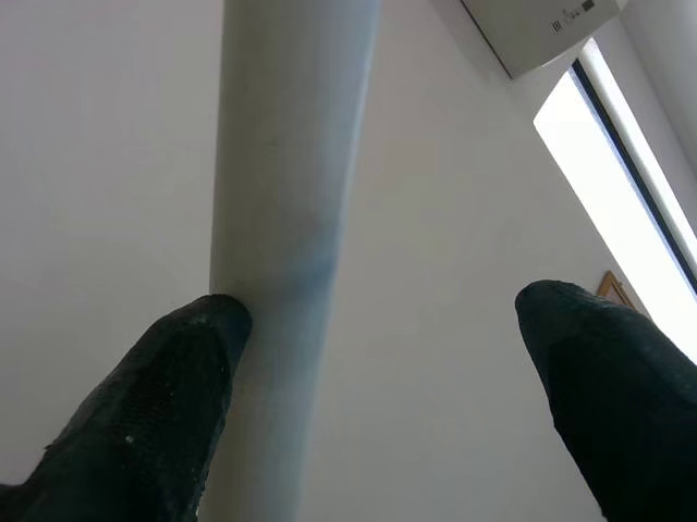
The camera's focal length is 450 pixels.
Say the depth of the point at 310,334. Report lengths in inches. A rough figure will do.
4 in.
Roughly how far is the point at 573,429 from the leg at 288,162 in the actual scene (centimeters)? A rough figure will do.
7 cm.
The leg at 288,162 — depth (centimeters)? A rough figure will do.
9 cm.
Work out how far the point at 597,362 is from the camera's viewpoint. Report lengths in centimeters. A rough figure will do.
7 cm.
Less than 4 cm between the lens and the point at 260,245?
Nope.
